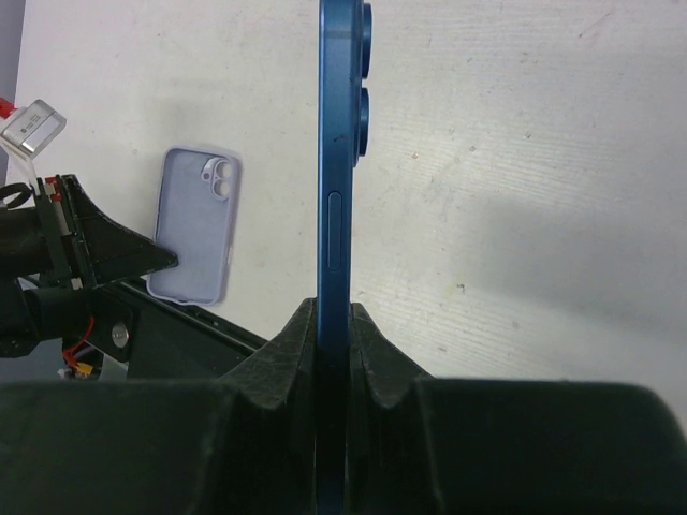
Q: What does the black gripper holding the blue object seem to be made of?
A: Black plastic or rubber
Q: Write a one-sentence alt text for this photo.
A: A robot gripper holds a blue phone on edge above a pale table, with an empty phone case lying to the left.
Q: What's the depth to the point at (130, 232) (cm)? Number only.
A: 39.1
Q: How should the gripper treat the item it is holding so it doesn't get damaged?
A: Keep a firm but gentle grip on the phone's front and back, and lower it slowly so it doesn't drop.
